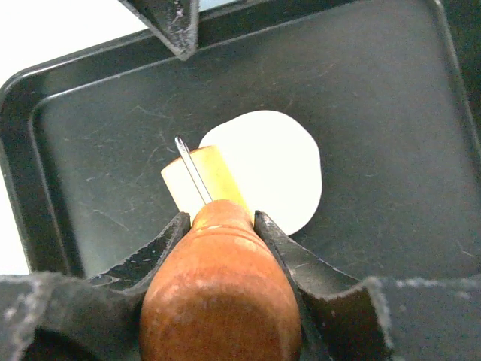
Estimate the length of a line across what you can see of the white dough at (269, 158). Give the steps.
Physical size ≈ 8.6 cm
Opposite edges: (236, 117), (313, 214)
Size in pixels = sqrt((313 - 236)^2 + (214 - 117)^2) = 124 px
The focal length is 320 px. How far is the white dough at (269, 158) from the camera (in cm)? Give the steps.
Distance from the camera = focal length * physical size / size in pixels = 320 * 8.6 / 124 = 22.2 cm
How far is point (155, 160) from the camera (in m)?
0.242
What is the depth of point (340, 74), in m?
0.230
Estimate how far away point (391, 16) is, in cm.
22.6
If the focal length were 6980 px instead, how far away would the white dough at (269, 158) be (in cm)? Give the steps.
Distance from the camera = focal length * physical size / size in pixels = 6980 * 8.6 / 124 = 484.1 cm
